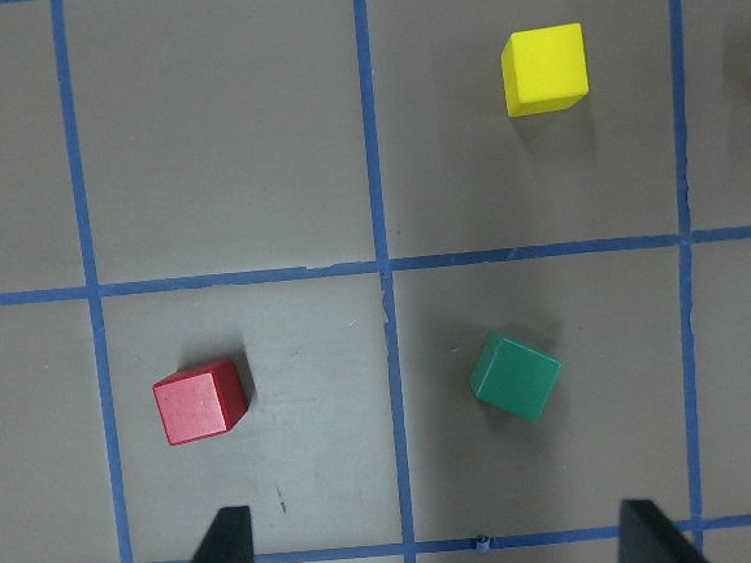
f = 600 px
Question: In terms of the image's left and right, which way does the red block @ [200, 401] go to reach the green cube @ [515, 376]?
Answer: right

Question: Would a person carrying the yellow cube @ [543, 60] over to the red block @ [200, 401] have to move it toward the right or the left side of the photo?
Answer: left

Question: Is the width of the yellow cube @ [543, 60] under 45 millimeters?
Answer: no

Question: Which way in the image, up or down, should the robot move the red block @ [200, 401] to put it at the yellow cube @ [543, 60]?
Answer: up

